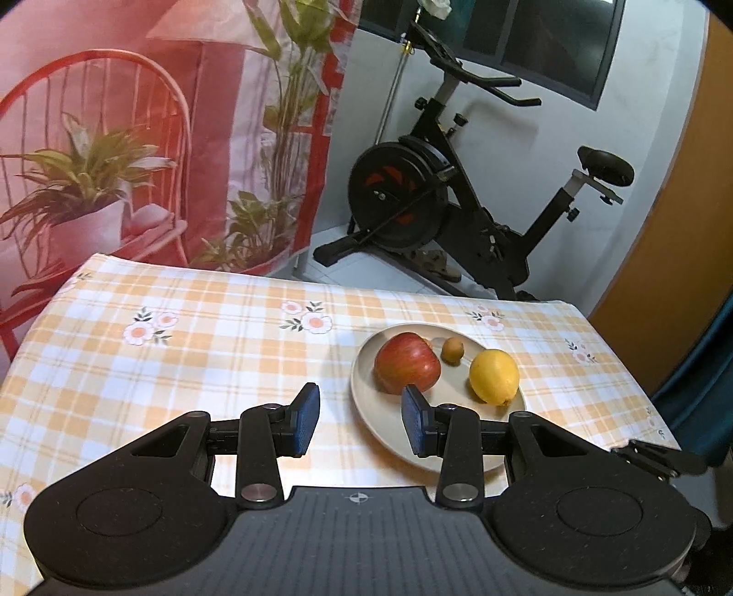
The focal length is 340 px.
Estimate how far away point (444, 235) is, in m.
1.337
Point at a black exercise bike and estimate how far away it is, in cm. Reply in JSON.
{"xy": [401, 206], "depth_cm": 134.4}
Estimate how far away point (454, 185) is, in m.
1.209
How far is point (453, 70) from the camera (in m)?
0.861
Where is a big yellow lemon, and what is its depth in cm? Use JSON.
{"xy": [495, 371], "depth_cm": 33.9}
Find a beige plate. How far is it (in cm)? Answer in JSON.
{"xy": [378, 408], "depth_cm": 32.9}
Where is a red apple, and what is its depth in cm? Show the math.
Location: (406, 361)
Edge pixels: (378, 384), (431, 349)
Apparent span = sqrt((431 - 378)**2 + (384 - 349)**2) = 64 px
Real span ~ 6.4 cm
Distance from the camera = focal length * real span / apparent span = 340 * 6.4 / 64 = 34.0 cm
